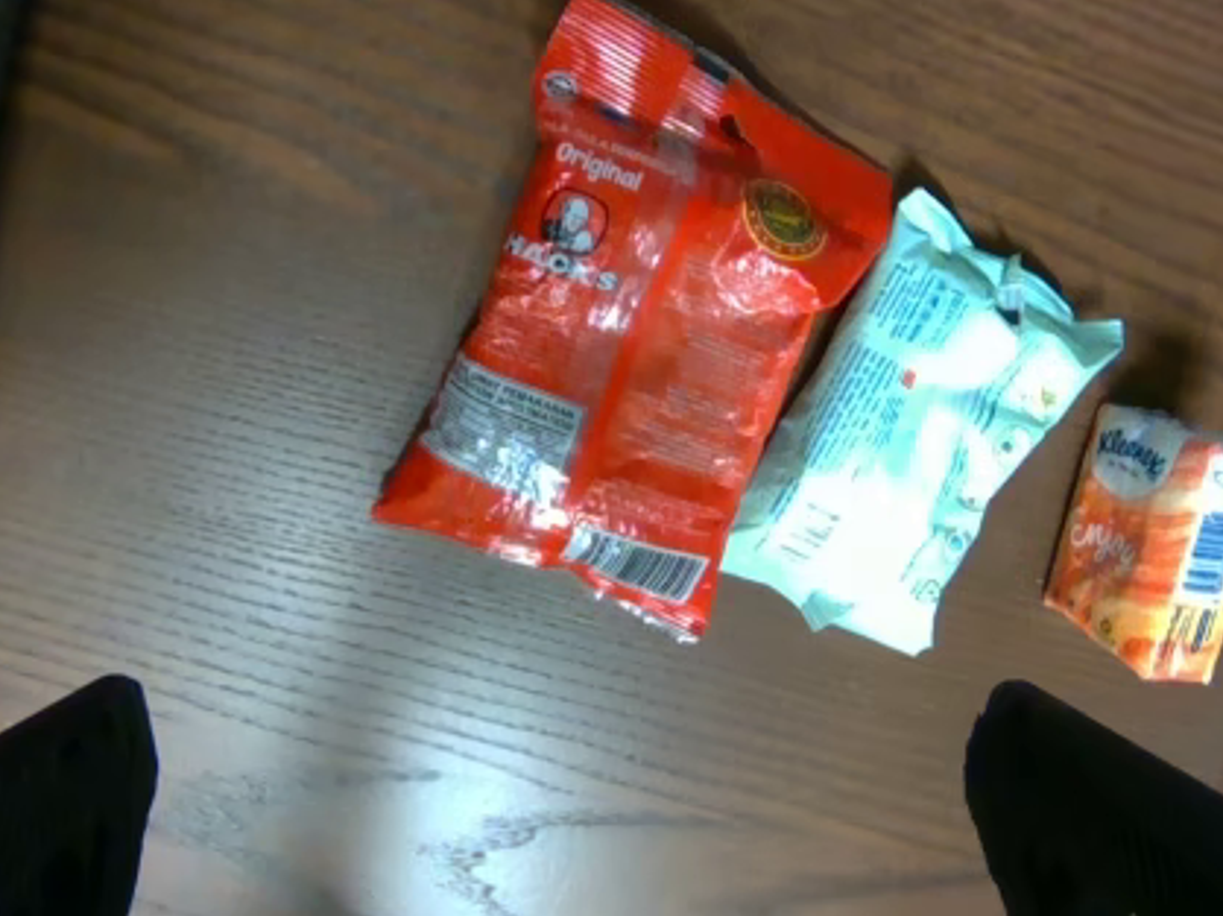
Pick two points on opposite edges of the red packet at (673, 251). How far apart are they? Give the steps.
Actual span ≈ 15.2 cm
Endpoints: (550, 566), (742, 75)
Span in pixels = √((742 - 550)² + (566 - 75)²) = 527 px
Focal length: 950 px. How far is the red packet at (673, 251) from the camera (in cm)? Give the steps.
Distance = focal length × actual span / span in pixels = 950 × 15.2 / 527 = 27.4 cm
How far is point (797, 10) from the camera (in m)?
0.282
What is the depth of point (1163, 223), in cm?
30.5
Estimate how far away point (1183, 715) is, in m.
0.348
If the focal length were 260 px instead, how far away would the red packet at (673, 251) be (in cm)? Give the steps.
Distance = focal length × actual span / span in pixels = 260 × 15.2 / 527 = 7.5 cm
